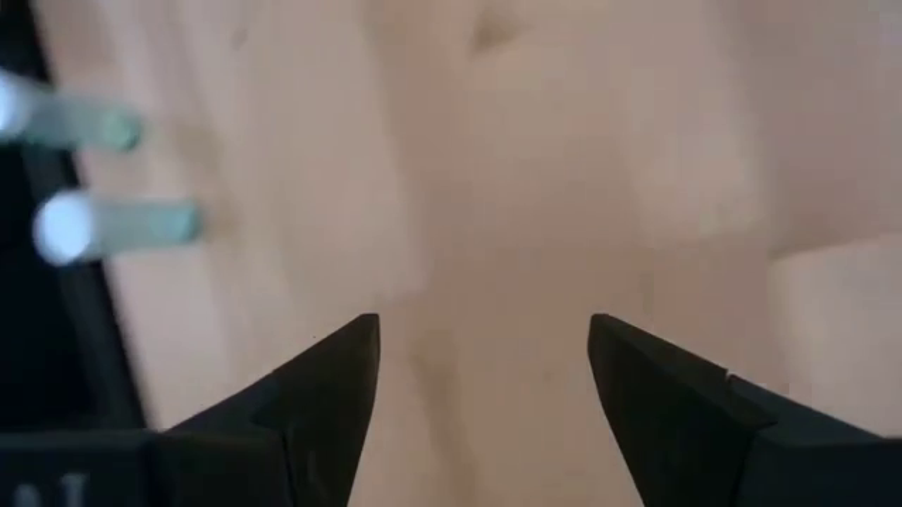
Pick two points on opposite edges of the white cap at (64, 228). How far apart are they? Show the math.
Real size ≈ 2.8 cm
Edge pixels: (59, 194), (70, 262)
Apparent size = √((70 - 59)² + (262 - 194)²) = 69 px
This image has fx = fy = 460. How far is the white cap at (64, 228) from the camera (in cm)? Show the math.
Distance from the camera = focal length × real size / apparent size = 460 × 2.8 / 69 = 18.7 cm
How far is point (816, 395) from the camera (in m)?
0.18
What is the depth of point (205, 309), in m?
0.25
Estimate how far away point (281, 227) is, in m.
0.23
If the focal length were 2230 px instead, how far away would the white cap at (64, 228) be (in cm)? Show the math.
Distance from the camera = focal length × real size / apparent size = 2230 × 2.8 / 69 = 90.5 cm
